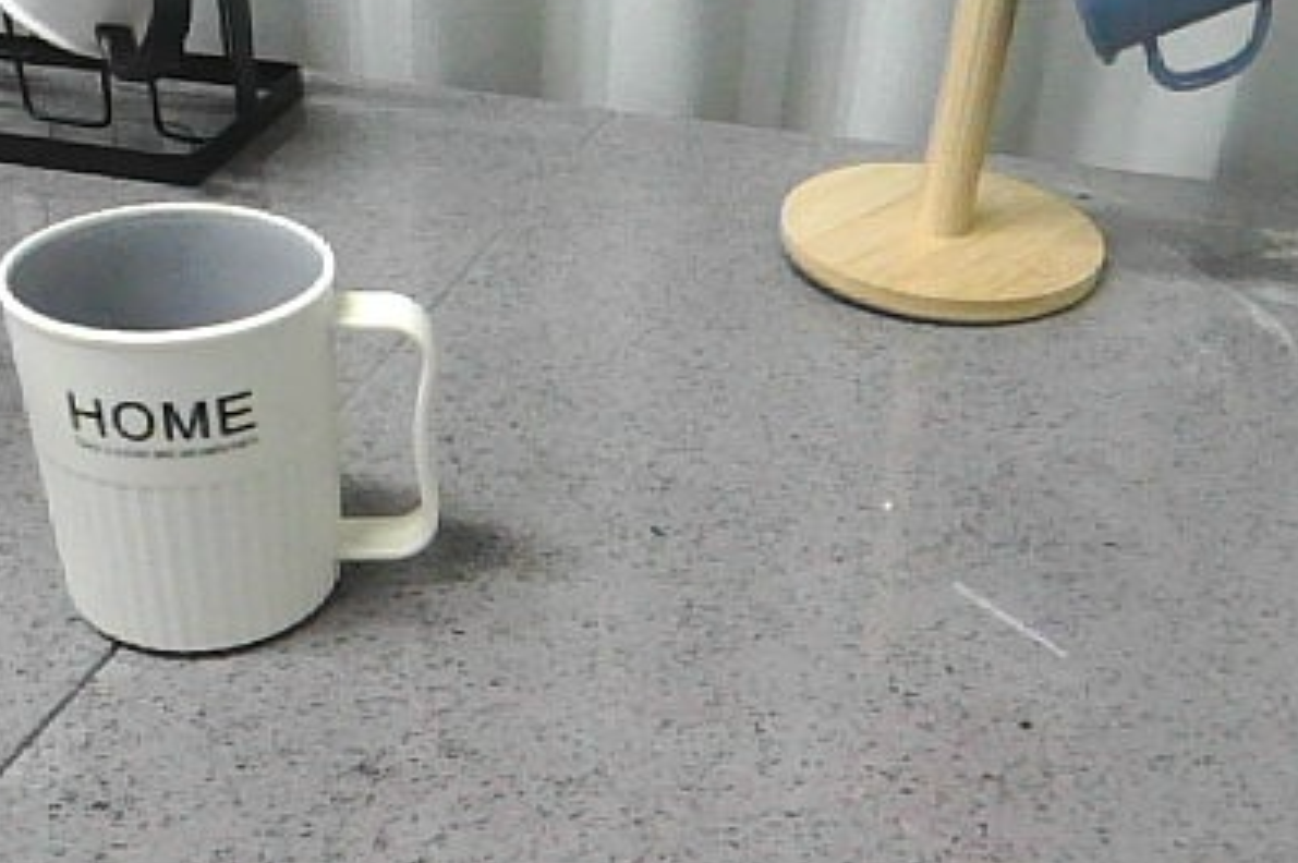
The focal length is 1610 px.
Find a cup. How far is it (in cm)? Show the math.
Pixel: (237, 289)
Edge pixels: (189, 204), (288, 624)
Apparent size = √((288 − 189)² + (624 − 204)²) = 432 px
True size ≈ 11.5 cm
Depth = focal length × true size / apparent size = 1610 × 11.5 / 432 = 42.9 cm
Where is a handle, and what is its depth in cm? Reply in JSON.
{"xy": [403, 534], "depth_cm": 45.4}
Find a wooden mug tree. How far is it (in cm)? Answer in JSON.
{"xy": [926, 240], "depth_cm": 63.1}
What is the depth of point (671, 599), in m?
0.456
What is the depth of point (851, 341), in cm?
58.8
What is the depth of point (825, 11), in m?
0.766
